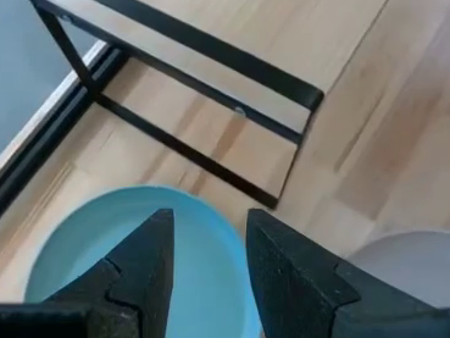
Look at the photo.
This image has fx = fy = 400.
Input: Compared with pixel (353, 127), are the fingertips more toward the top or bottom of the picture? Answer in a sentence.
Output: The fingertips are nearer the bottom of the picture than pixel (353, 127).
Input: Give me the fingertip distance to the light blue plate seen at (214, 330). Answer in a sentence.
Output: The light blue plate seen at (214, 330) is 224 mm away.
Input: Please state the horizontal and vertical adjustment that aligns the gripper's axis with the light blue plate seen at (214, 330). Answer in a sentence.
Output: In the gripper's own frame, pointing the fingers straight at the light blue plate seen at (214, 330) calls for a shift of 16 mm to the right and 172 mm down.
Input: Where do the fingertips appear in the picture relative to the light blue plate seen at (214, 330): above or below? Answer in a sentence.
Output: In the picture, the fingertips are above the light blue plate seen at (214, 330).
